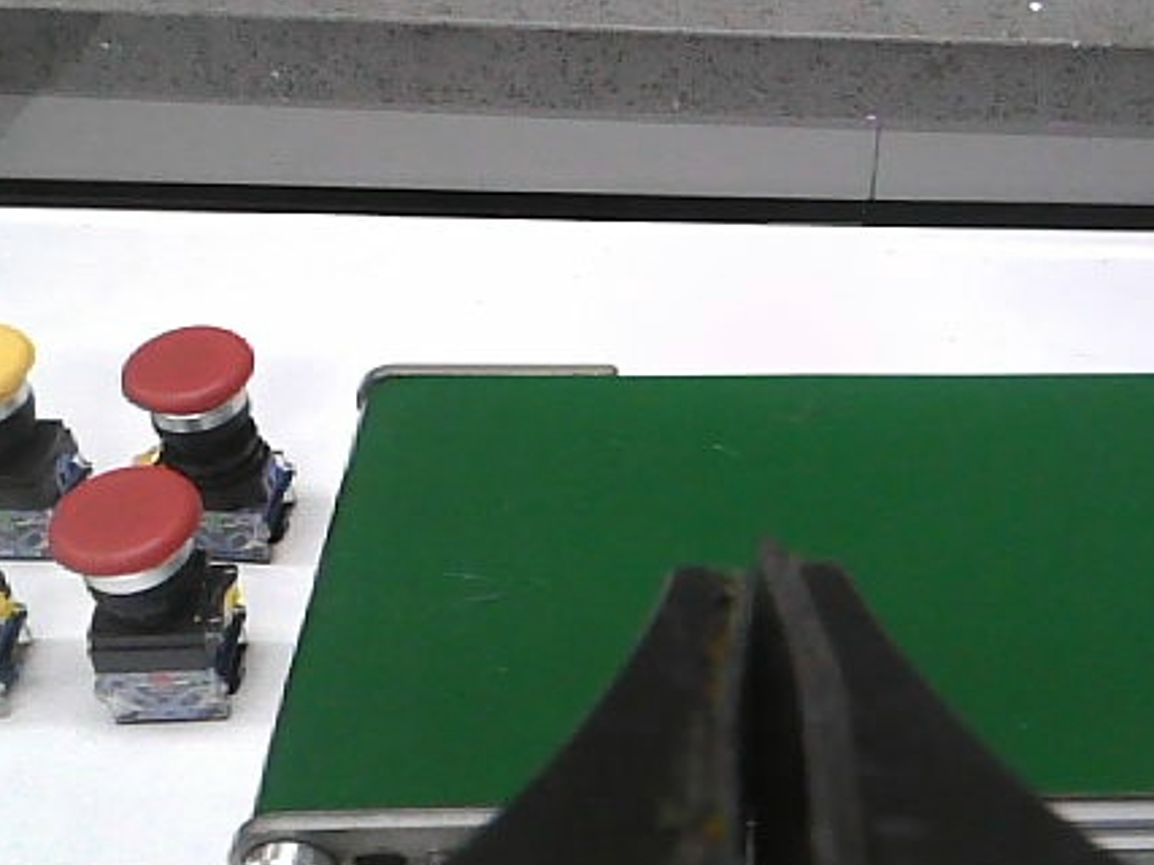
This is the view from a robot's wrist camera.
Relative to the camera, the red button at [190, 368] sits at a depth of 0.403 m.
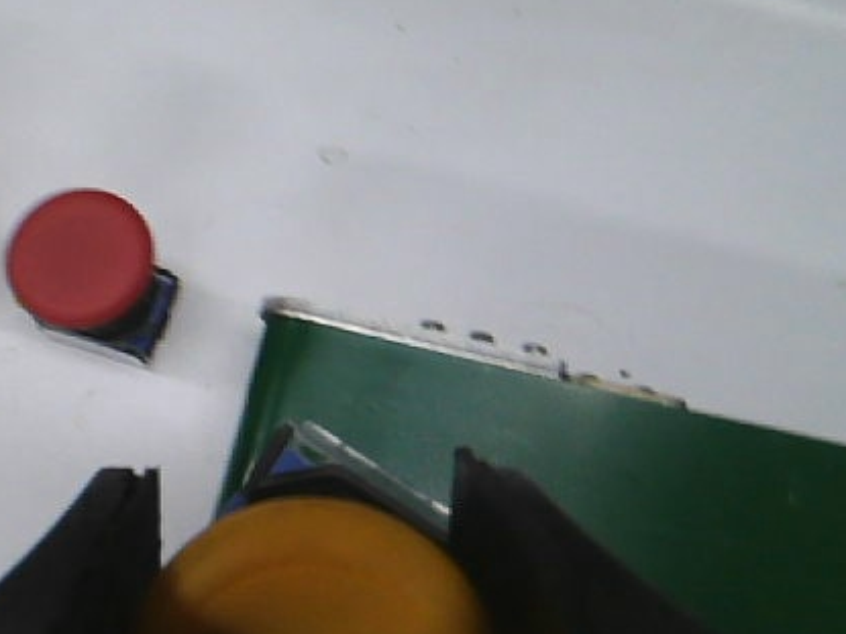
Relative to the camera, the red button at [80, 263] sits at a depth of 0.257 m.
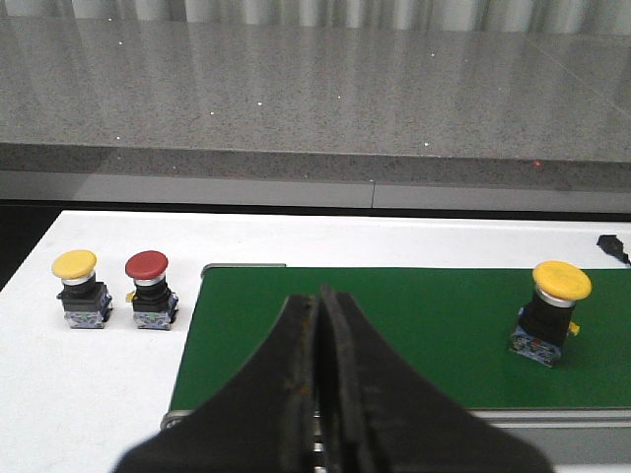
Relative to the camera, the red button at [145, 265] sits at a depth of 0.449 m.
